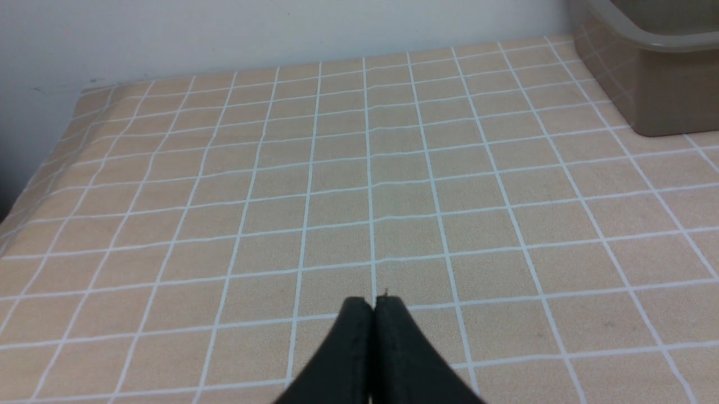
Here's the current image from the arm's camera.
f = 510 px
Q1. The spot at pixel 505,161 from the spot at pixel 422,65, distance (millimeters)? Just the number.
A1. 190

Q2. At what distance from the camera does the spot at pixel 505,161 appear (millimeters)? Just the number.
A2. 396

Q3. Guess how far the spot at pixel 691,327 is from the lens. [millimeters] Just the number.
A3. 270

